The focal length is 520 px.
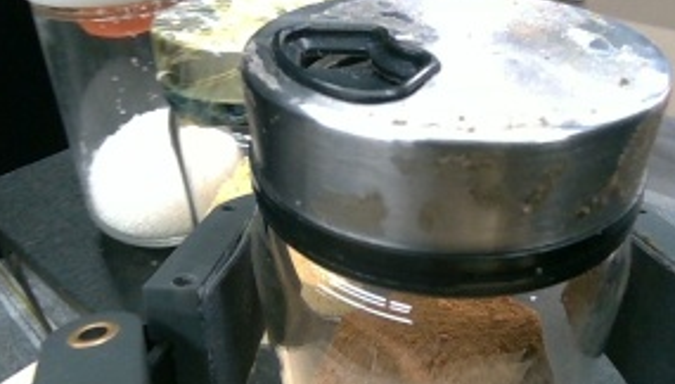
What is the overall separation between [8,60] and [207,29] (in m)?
1.14

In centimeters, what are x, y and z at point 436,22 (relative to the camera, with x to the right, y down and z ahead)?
(1.2, -2.0, 6.0)

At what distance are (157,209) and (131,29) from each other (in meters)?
0.07

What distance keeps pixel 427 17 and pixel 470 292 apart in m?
0.03

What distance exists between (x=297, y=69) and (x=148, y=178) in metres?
0.17

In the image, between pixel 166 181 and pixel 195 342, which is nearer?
pixel 195 342

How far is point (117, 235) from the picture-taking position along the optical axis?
22.5 cm

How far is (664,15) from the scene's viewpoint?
1.28 meters

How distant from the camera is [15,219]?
9.86 inches

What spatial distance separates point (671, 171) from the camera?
5.655 ft

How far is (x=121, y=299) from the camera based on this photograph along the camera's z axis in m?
0.20

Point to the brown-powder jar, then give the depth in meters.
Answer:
(448,202), 0.042 meters

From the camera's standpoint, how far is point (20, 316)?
1.32 meters

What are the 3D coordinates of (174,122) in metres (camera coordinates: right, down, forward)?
(-0.044, -0.019, 0.143)

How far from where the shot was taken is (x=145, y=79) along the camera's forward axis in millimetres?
186

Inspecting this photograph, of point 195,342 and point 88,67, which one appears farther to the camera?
point 88,67

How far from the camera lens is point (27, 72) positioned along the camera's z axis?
1.09 m
